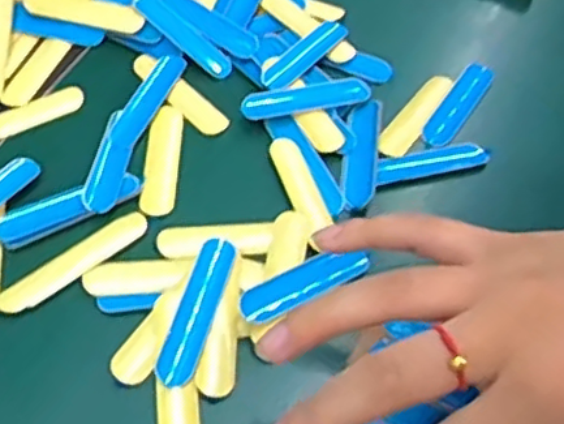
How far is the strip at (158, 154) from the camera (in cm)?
34.7
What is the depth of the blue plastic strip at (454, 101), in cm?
37.6
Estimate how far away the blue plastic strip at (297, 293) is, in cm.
28.9
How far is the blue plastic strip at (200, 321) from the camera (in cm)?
29.4
